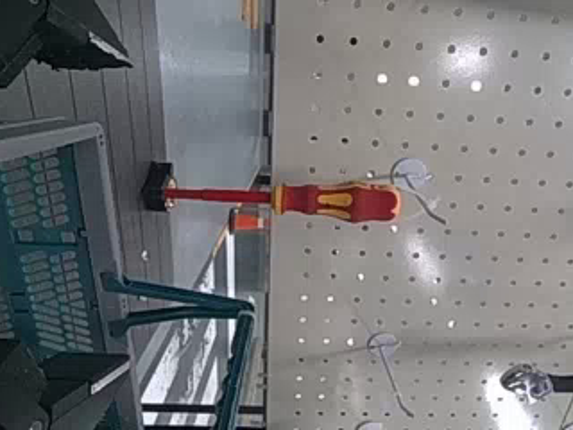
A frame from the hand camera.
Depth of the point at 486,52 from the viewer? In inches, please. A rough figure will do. 13 inches.
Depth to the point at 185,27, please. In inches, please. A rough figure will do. 76 inches.
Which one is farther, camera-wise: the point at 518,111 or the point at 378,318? The point at 378,318.
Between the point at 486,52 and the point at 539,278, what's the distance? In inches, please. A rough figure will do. 10 inches.
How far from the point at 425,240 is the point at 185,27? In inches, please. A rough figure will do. 75 inches.
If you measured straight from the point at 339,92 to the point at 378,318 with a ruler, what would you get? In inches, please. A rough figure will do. 10 inches.
